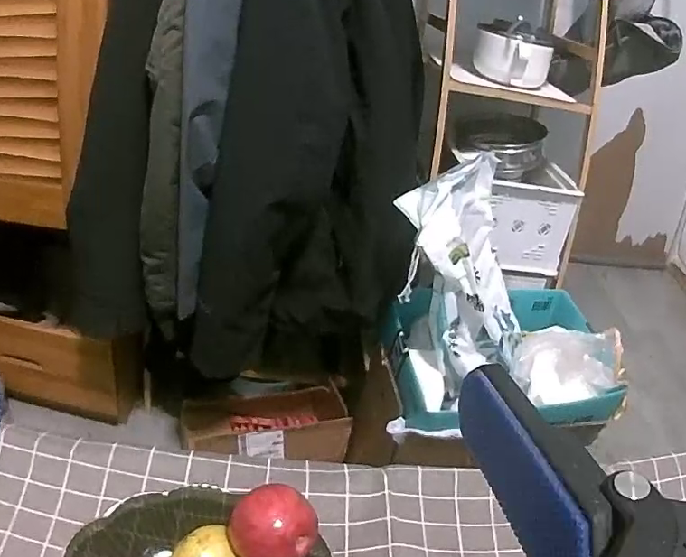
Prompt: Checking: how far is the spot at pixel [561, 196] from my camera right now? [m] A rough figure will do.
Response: About 0.92m

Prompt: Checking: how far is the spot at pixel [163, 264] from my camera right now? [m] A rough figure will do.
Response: About 0.72m

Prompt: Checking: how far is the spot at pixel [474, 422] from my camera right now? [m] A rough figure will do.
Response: About 0.11m

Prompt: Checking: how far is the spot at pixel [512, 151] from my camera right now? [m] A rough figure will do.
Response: About 1.01m

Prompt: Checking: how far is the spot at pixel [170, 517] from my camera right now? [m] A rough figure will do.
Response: About 0.49m

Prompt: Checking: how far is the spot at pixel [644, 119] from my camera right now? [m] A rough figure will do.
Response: About 1.70m

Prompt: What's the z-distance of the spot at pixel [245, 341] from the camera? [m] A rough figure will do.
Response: About 0.74m

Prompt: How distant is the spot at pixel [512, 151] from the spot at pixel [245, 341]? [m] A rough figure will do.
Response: About 0.62m

